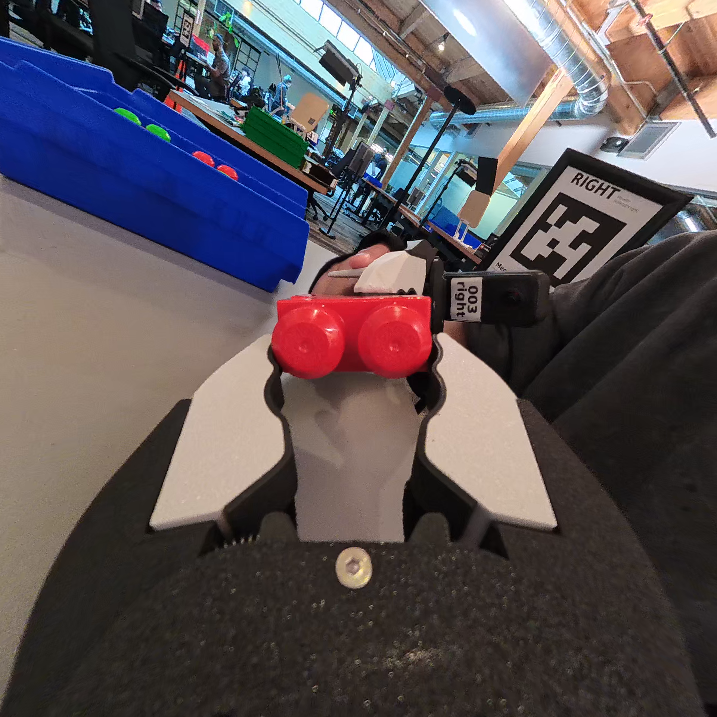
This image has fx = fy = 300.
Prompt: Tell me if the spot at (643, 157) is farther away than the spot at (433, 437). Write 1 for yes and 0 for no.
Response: 1

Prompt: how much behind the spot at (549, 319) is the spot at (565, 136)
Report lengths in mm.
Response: 3739 mm

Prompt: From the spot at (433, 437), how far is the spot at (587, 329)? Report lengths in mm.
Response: 396 mm

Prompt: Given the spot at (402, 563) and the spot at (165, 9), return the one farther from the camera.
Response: the spot at (165, 9)

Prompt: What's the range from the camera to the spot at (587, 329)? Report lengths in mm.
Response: 369 mm

